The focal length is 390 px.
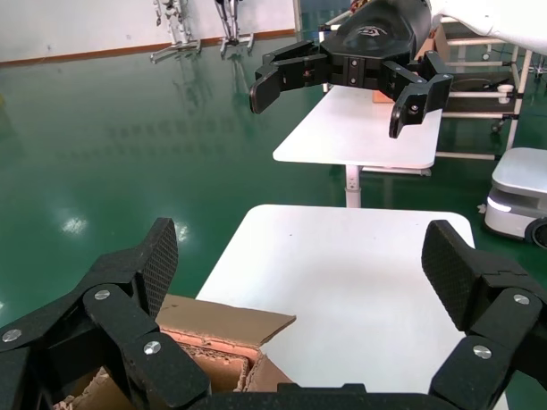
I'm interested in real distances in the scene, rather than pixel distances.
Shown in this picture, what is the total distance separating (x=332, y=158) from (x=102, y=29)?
7.415 meters

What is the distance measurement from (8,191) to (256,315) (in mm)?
3406

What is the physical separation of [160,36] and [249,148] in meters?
5.134

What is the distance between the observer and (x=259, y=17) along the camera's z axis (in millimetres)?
7324

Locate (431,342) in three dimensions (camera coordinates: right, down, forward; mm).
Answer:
(298, 260, 723)

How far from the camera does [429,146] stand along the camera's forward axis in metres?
1.427

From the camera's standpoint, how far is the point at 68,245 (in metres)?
2.487

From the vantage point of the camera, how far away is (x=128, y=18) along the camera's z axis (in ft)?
23.590

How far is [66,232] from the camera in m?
2.605

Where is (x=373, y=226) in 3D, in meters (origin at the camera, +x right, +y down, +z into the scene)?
(0.260, 0.056, 1.010)

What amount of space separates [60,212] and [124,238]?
70.2 cm

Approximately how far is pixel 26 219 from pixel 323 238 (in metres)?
2.603

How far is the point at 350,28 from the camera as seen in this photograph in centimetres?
37.4

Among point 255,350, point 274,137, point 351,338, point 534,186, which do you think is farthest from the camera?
point 274,137

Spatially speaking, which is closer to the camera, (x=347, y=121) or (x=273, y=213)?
(x=273, y=213)

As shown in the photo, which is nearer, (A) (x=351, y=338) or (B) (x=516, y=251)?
(A) (x=351, y=338)

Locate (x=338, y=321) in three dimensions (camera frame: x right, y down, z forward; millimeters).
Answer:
(132, 236, 782)

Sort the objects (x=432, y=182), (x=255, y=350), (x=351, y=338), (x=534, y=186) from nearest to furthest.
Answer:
(x=255, y=350), (x=351, y=338), (x=534, y=186), (x=432, y=182)

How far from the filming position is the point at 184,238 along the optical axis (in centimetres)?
241.0

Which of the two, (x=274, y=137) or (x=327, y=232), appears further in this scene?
(x=274, y=137)

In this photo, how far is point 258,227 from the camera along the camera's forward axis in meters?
1.037

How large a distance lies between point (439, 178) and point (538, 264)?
863 mm

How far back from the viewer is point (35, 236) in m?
2.596
